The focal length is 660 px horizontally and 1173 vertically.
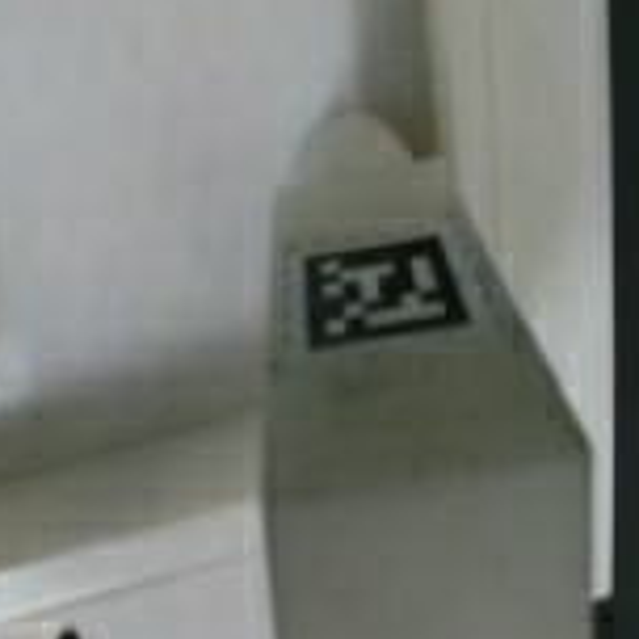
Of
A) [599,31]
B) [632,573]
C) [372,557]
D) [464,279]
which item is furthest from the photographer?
[632,573]

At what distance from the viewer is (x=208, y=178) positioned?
0.143 meters

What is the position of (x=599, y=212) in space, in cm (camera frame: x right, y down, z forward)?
(5.0, -1.1, 12.1)

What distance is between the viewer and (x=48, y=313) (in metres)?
0.147

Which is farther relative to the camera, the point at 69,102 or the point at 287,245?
the point at 69,102

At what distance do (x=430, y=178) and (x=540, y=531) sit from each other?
0.060m

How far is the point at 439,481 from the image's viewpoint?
0.200ft

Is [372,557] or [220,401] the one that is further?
[220,401]

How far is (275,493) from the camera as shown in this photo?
0.062 metres

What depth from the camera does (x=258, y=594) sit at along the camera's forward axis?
5.29 inches

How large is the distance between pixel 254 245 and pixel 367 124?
0.096 feet

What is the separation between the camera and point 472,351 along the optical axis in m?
0.076

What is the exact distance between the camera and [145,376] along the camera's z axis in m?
0.151

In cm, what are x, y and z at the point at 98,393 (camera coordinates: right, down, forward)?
(-5.0, 0.9, 15.1)

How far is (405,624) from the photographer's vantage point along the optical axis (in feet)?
0.208

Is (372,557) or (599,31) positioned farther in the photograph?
(599,31)

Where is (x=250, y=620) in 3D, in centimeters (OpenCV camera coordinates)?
(-1.4, 3.5, 13.6)

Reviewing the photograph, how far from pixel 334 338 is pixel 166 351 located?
0.077m

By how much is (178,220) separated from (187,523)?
38mm

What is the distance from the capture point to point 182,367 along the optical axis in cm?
15.1

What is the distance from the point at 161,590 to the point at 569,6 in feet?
0.321

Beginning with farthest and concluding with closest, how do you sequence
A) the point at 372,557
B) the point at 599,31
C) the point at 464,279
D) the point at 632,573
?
the point at 632,573 → the point at 599,31 → the point at 464,279 → the point at 372,557

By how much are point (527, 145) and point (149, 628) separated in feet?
0.298
